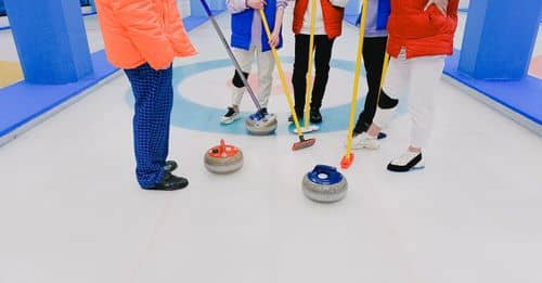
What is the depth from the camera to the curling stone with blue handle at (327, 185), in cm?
181.7
